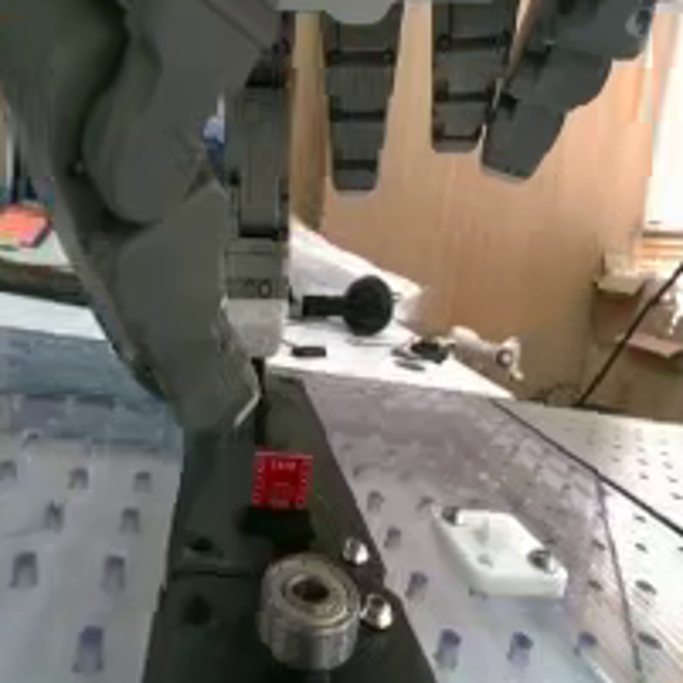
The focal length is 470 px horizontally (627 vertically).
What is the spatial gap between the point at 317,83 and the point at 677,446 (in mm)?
2528

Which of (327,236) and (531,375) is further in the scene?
(531,375)

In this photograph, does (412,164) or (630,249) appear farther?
(630,249)

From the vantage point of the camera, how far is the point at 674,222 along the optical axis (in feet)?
9.542

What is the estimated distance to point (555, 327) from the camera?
9.920 feet

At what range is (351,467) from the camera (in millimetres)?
237

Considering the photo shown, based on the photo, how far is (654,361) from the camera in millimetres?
2603

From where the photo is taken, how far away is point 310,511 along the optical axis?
172 mm

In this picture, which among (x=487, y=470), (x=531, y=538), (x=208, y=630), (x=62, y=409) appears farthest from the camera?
(x=487, y=470)

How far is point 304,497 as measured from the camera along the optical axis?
0.162 metres

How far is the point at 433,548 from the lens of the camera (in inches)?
7.22

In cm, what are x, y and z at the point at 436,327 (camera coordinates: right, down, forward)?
(56.6, -6.1, 279.2)

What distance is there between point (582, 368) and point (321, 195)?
193.0cm

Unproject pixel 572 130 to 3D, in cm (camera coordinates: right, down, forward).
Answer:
(141.7, -97.5, 286.3)

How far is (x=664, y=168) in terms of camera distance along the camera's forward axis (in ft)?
9.910

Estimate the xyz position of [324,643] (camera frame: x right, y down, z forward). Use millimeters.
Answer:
(-4, 48, 98)

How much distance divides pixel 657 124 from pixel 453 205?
59.15 inches

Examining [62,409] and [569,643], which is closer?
[569,643]

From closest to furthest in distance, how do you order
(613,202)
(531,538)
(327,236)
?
(531,538) → (327,236) → (613,202)

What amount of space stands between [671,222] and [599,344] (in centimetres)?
71.5

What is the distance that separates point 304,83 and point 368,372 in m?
2.193

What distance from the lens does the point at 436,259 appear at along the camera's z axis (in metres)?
2.735

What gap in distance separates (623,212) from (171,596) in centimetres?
354.1
